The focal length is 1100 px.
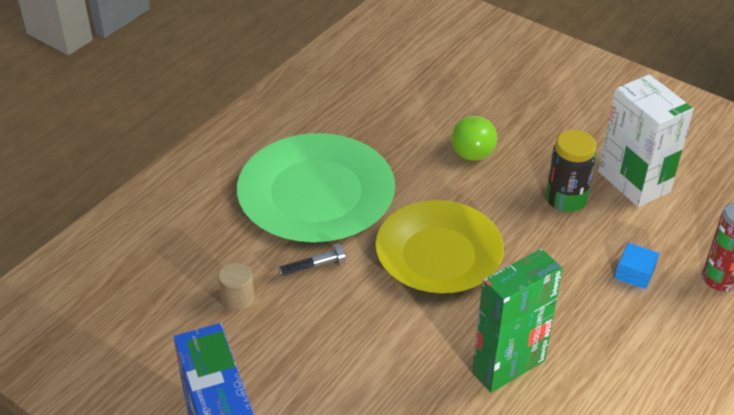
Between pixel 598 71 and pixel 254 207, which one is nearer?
pixel 254 207

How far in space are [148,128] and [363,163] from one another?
1278 mm

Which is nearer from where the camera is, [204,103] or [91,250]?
[91,250]

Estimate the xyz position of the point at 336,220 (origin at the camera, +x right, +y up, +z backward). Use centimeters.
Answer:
(-4.6, -1.9, -165.0)

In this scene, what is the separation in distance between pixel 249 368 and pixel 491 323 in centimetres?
33.2

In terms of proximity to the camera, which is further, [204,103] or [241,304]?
[204,103]

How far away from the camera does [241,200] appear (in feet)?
5.46

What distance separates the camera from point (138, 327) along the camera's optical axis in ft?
4.95

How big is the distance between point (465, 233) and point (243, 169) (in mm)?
359

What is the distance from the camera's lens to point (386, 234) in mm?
1611

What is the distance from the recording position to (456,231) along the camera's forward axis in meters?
1.64

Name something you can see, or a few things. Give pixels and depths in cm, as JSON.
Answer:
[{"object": "jar", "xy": [570, 170], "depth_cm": 160.6}, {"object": "block", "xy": [636, 265], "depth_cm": 155.0}]

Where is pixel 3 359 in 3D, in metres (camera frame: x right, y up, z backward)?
(-0.483, -0.202, -1.468)

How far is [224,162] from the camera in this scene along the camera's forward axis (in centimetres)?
174.7

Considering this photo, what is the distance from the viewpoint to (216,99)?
2.96m

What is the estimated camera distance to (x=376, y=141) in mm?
1786

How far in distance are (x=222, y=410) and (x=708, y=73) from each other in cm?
224.6

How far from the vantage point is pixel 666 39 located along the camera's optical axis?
3161mm
